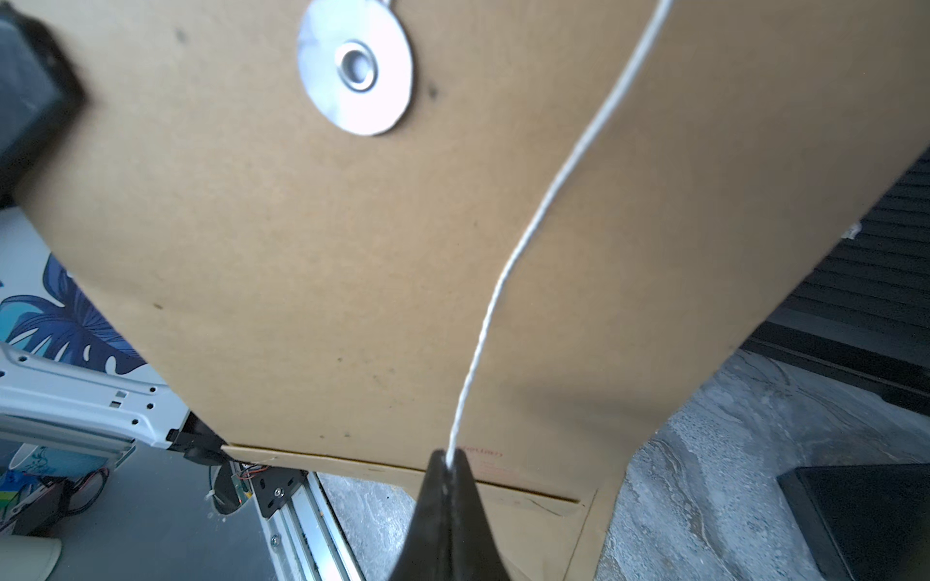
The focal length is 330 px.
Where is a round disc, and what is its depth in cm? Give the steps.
Position in the image: (353, 47)
Edge pixels: (299, 67), (412, 67)
Span in pixels = 412 - 299 = 113 px
Real span: about 2.5 cm
Distance from the camera = focal length * real span / span in pixels = 330 * 2.5 / 113 = 7.3 cm
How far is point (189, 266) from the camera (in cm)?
11.6
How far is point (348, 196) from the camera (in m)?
0.09
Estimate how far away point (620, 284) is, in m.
0.10
